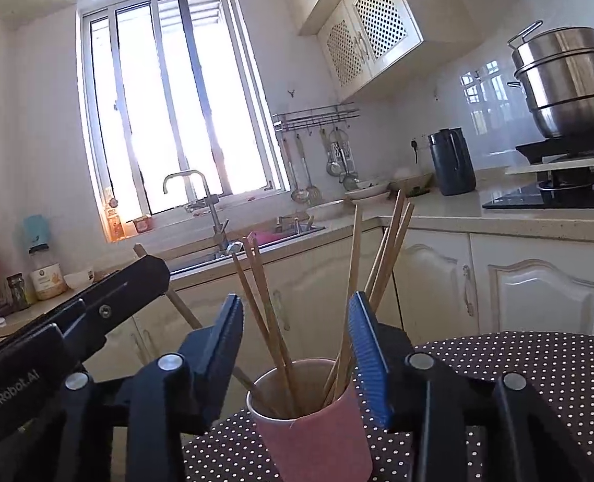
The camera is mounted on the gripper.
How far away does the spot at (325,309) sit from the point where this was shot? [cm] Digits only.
100.9
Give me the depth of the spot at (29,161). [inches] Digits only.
43.7
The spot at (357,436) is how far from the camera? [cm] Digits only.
20.1
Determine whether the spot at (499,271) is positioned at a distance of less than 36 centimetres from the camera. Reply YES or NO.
NO
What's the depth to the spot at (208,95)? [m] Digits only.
1.480
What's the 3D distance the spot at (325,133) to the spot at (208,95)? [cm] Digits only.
63.7
